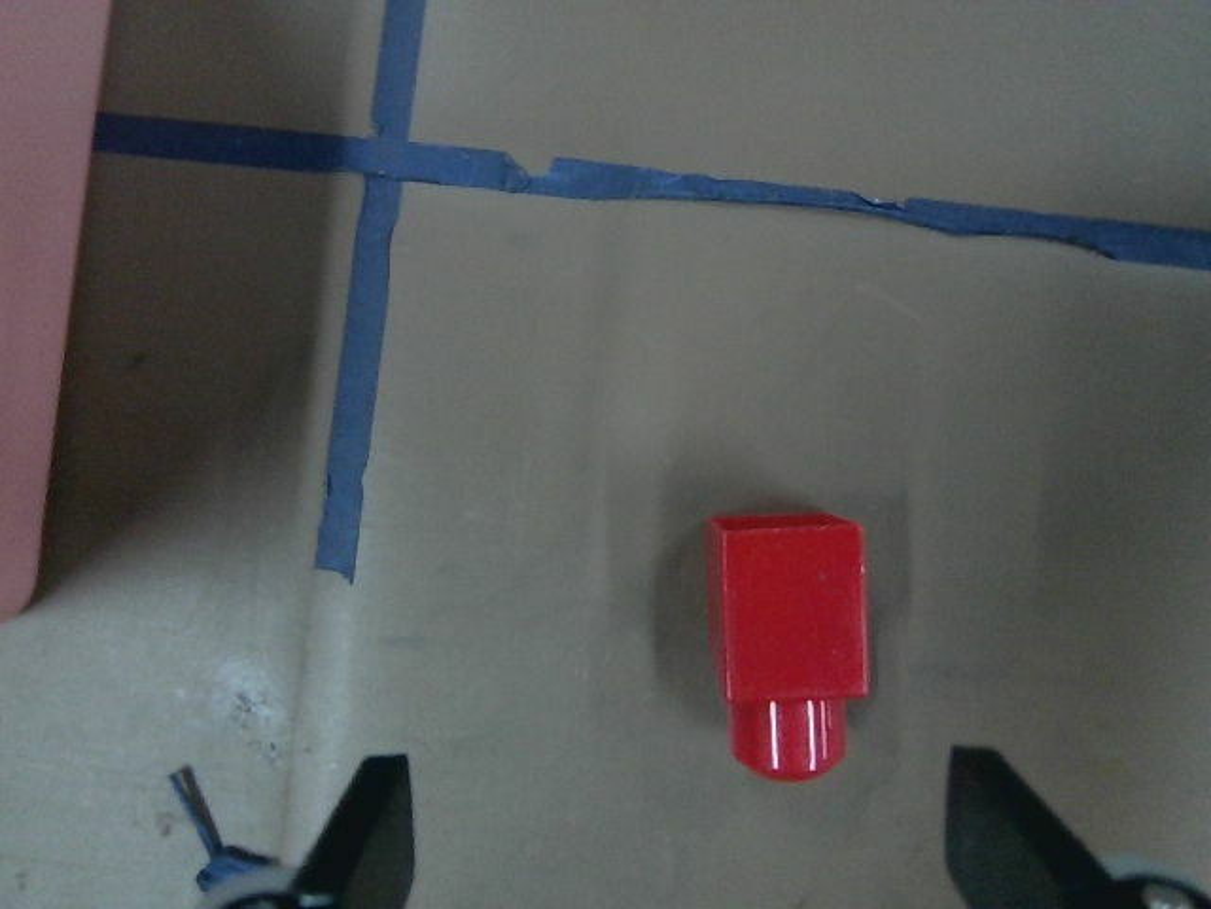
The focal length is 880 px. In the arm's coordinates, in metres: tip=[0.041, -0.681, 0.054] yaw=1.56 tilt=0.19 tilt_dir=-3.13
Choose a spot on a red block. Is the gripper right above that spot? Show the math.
Red block: pixel (788, 572)
Going straight down, the gripper lands at: (659, 703)
Gap right in the picture: about 0.027 m
Gap up in the picture: about 0.033 m
Picture right, in the arm's axes = (cos(yaw), sin(yaw)) = (cos(1.56), sin(1.56)) = (0.011, 1.000)
Picture up, in the arm's axes = (-sin(yaw), cos(yaw)) = (-1.000, 0.011)
Move = gap right * picture right + gap up * picture up = 0.027 * (0.011, 1.000) + 0.033 * (-1.000, 0.011) = (-0.033, 0.027) m
Goal = tip + move = (0.041, -0.681) + (-0.033, 0.027) = (0.008, -0.654) m
Distance to move = sqrt((-0.033)^2 + 0.027^2) = 0.043 m
Lined up (within 0.02 m)? 0.043 >= 0.02, so no
